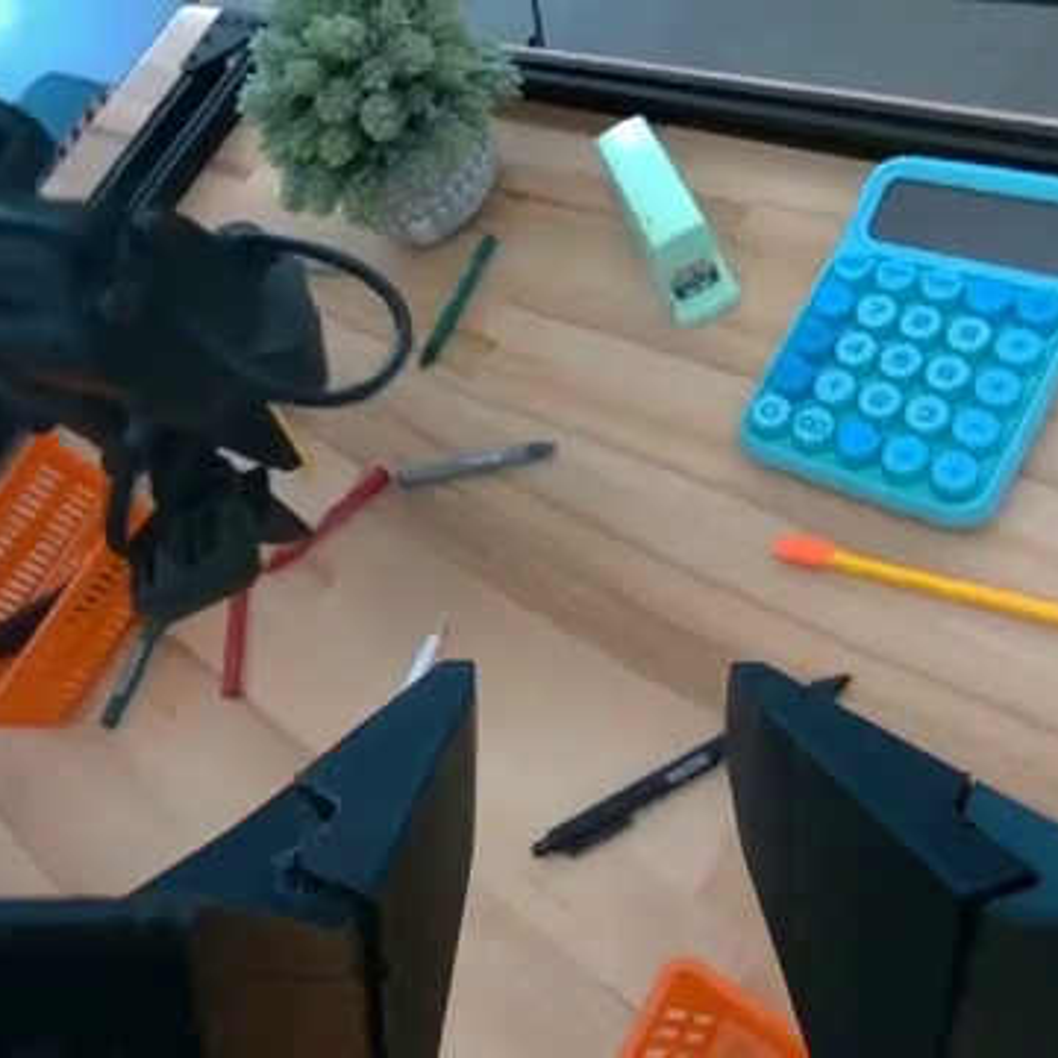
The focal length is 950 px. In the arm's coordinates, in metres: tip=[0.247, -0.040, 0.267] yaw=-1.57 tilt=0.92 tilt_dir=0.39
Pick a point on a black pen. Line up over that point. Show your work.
Black pen: at (633, 794)
Where the gripper would land: (903, 911)
Offset right in the image: about -0.095 m
Offset up in the image: about 0.047 m
Image right, in the arm's axes = (cos(yaw), sin(yaw)) = (cos(-1.57), sin(-1.57)) = (0.001, -1.000)
Image up, in the arm's axes = (-sin(yaw), cos(yaw)) = (1.000, 0.001)
Move = offset right * image right + offset up * image up = -0.095 * (0.001, -1.000) + 0.047 * (1.000, 0.001) = (0.047, 0.095) m
Target = tip + move = (0.247, -0.040) + (0.047, 0.095) = (0.294, 0.055) m
Distance to move = sqrt(0.047^2 + 0.095^2) = 0.106 m
Lined up before the move (within 0.02 m)? 0.106 >= 0.02, so no
